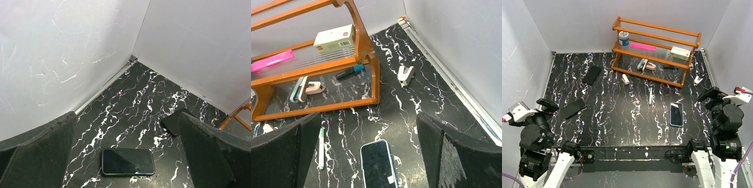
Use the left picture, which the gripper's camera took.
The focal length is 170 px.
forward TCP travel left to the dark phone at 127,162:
7.6cm
